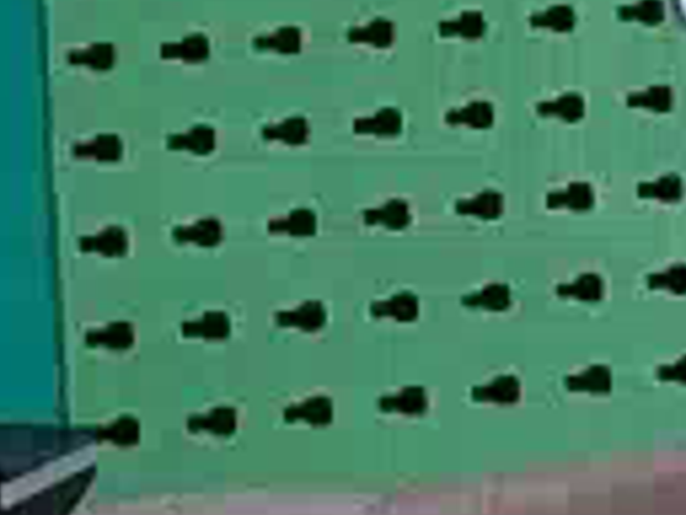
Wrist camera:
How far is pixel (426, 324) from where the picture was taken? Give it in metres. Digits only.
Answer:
0.661
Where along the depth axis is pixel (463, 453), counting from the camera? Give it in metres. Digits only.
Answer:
0.658
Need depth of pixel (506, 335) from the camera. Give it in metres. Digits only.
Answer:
0.656
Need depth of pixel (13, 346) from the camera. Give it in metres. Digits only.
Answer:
0.687
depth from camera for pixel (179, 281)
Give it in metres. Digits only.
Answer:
0.679
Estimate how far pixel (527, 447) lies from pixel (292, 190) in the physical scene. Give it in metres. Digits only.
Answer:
0.197
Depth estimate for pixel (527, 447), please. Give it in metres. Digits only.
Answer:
0.653
